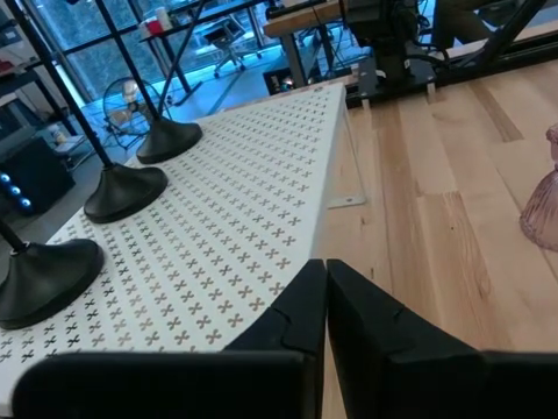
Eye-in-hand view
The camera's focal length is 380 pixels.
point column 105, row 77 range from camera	4813 millimeters
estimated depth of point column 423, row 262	334 millimeters
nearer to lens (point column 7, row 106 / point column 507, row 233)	point column 507, row 233
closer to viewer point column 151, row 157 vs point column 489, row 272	point column 489, row 272
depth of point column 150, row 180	301 millimeters
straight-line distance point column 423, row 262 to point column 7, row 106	4210 millimeters
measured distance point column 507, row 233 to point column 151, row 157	332 millimeters
